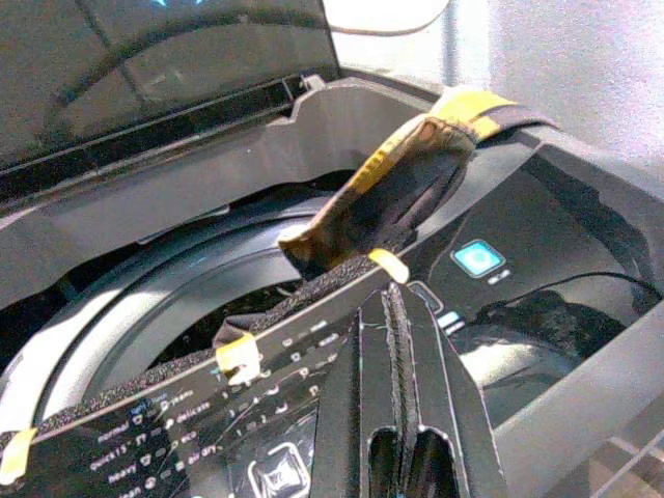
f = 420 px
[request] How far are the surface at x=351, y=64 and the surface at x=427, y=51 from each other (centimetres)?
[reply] I get 24.6 centimetres.
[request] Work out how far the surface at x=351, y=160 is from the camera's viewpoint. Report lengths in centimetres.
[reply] Looks like 46.5 centimetres.
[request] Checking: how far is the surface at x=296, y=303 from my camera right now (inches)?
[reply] Maybe 5.6 inches.
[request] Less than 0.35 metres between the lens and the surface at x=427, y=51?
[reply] no
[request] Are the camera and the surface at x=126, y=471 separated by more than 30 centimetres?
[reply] no
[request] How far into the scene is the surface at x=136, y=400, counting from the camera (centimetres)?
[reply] 13.5 centimetres or so.
